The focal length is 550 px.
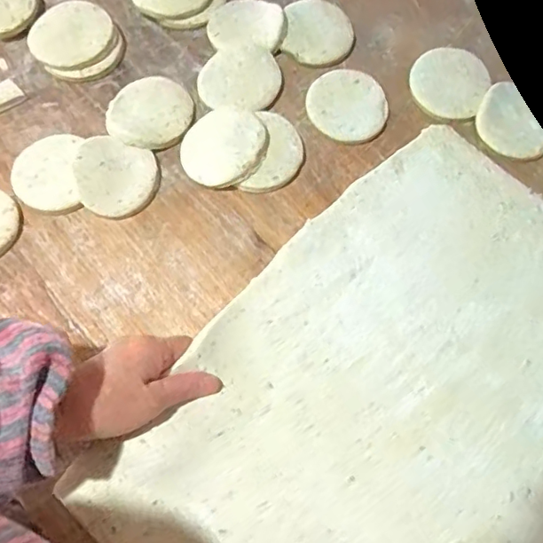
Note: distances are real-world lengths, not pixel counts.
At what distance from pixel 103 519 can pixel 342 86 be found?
415 mm

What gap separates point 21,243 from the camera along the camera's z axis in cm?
47.8

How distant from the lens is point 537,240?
1.539 ft

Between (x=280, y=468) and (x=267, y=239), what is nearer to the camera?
(x=280, y=468)

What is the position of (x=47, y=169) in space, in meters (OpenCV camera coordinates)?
(-0.200, -0.092, 0.494)

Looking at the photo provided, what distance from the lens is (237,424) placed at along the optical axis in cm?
41.1

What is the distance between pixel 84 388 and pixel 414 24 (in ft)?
1.551

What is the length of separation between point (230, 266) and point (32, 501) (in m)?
0.232

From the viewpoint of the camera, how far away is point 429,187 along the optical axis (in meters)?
0.486

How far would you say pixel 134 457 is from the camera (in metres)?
0.391

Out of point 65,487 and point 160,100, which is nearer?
point 65,487

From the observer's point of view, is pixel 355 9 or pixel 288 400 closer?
pixel 288 400

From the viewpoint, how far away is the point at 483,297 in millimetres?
451

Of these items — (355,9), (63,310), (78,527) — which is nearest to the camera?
(78,527)

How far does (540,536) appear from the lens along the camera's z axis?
39.0 centimetres

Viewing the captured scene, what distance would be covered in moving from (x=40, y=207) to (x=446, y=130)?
0.371 m

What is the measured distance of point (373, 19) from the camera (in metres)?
0.565

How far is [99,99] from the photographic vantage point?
0.532 m

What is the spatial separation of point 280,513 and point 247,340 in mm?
128

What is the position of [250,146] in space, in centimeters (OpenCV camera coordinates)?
(-1.8, -10.7, 47.6)

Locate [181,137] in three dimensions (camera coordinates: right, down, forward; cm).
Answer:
(-8.3, -12.3, 50.7)

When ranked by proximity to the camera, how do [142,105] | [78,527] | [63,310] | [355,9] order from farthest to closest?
1. [355,9]
2. [142,105]
3. [63,310]
4. [78,527]

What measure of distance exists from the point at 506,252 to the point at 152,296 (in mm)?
300
